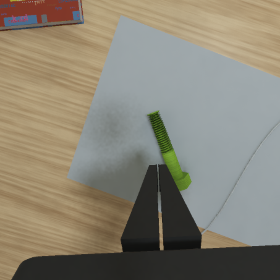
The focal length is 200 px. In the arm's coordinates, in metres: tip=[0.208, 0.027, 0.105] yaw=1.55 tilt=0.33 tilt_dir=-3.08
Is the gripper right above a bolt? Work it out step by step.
Bolt: pixel (168, 152)
Where the gripper would land: (158, 144)
Offset right in the image: about 0.014 m
Offset up in the image: about -0.009 m
Image right, in the arm's axes = (cos(yaw), sin(yaw)) = (cos(1.55), sin(1.55)) = (0.021, 1.000)
Image up, in the arm's axes = (-sin(yaw), cos(yaw)) = (-1.000, 0.021)
Move = offset right * image right + offset up * image up = 0.014 * (0.021, 1.000) + (-0.009) * (-1.000, 0.021) = (0.009, 0.014) m
New position = tip + move = (0.208, 0.027) + (0.009, 0.014) = (0.217, 0.041) m
Length of the move = sqrt(0.009^2 + 0.014^2) = 0.017 m
Lined up (within 0.02 m)? 0.017 < 0.02, so yes
